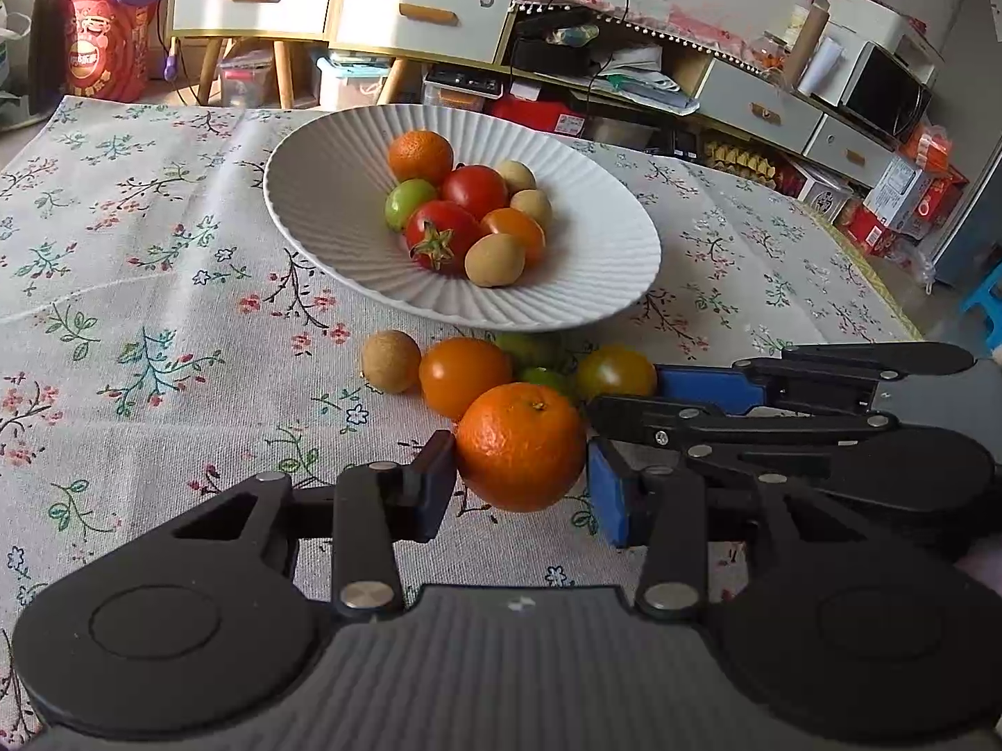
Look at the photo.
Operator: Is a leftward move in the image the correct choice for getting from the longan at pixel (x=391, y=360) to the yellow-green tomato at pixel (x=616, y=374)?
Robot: No.
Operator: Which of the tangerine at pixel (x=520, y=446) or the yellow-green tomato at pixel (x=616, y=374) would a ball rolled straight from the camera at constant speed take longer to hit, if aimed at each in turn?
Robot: The yellow-green tomato.
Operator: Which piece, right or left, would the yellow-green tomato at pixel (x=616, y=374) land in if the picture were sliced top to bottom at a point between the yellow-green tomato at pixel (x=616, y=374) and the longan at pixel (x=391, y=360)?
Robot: Right.
